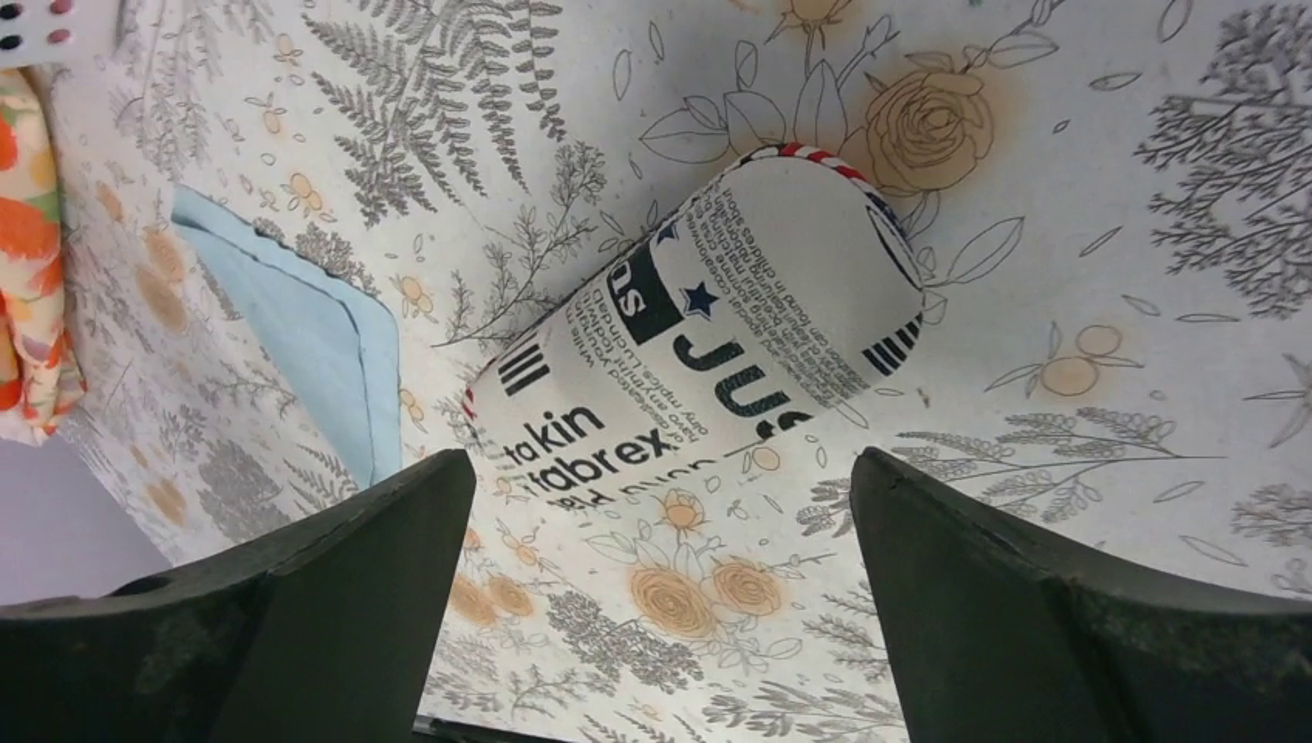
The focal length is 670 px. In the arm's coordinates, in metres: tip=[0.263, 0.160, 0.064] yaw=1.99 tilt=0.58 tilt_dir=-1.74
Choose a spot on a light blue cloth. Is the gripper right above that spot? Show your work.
Light blue cloth: pixel (325, 328)
Going straight down, the gripper lands at: (702, 411)
Offset right in the image ≈ -0.202 m
Offset up in the image ≈ -0.043 m (as if seen from straight overhead; perspective puts the point's pixel above the landing spot)
Image right, in the arm's axes = (cos(yaw), sin(yaw)) = (cos(1.99), sin(1.99)) = (-0.407, 0.913)
Image up, in the arm's axes = (-sin(yaw), cos(yaw)) = (-0.913, -0.407)
Move = offset right × image right + offset up × image up = -0.202 × (-0.407, 0.913) + (-0.043) × (-0.913, -0.407) = (0.121, -0.167) m
New position = tip + move = (0.263, 0.160) + (0.121, -0.167) = (0.384, -0.007) m
Distance to move = √(0.121² + (-0.167)²) = 0.206 m
Lined up (within 0.02 m)? 0.206 ≥ 0.02, so no
